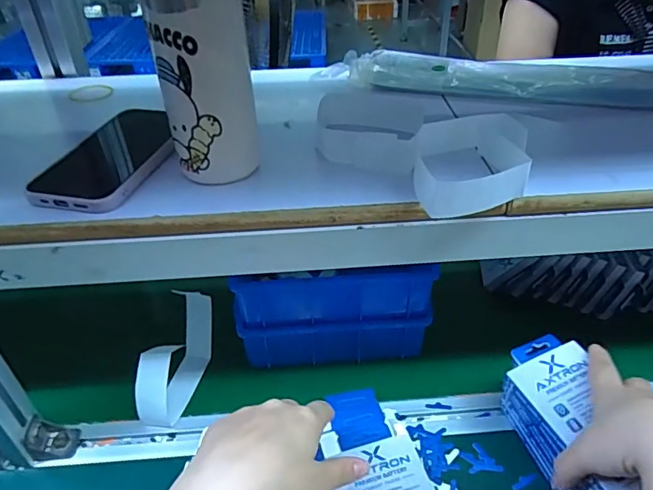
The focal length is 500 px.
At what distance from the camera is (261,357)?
52.2 centimetres

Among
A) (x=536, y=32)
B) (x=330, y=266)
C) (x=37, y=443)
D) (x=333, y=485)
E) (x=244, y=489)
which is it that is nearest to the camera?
(x=244, y=489)

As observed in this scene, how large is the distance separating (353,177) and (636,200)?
0.209 metres

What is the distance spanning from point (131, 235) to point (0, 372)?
0.186m

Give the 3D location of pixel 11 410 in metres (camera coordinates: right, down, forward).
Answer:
(-0.271, 0.142, 0.438)

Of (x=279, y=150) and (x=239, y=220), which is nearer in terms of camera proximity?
(x=239, y=220)

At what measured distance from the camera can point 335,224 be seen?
0.366 m

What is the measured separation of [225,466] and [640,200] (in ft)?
1.101

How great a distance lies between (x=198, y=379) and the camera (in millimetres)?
532

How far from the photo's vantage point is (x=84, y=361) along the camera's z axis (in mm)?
782

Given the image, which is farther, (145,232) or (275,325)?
(275,325)

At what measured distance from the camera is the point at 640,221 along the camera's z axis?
1.269 feet

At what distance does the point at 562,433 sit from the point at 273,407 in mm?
221

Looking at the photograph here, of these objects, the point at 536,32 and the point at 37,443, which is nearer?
the point at 37,443

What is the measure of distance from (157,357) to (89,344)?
1.192 ft

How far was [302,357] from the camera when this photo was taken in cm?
52.3

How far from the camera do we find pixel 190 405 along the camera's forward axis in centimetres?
50.5

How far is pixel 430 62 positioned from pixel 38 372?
0.679 m

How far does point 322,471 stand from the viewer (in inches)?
12.58

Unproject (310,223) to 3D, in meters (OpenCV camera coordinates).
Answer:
(-0.012, -0.016, 0.363)

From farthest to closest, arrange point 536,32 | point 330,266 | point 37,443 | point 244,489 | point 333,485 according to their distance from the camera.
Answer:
point 536,32
point 37,443
point 330,266
point 333,485
point 244,489

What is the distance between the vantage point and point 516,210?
367mm

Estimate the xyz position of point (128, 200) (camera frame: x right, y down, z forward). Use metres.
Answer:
(-0.145, -0.033, 0.371)
